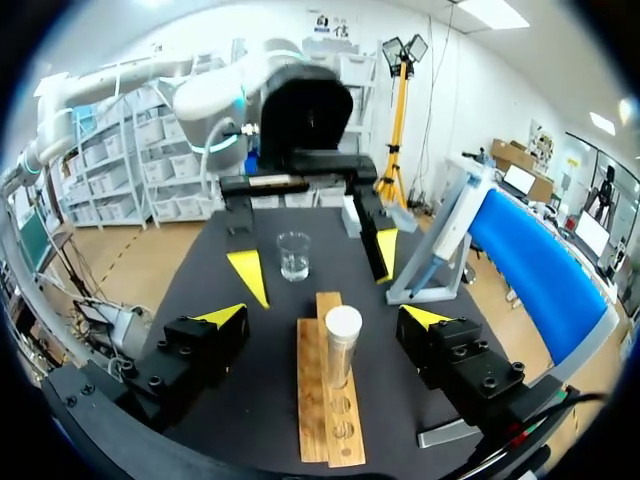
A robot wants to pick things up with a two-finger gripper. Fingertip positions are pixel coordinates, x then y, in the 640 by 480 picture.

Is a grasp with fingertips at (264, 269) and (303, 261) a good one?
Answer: No

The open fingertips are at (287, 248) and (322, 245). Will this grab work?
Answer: No

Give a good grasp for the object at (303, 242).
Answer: [[273, 255], [314, 253]]

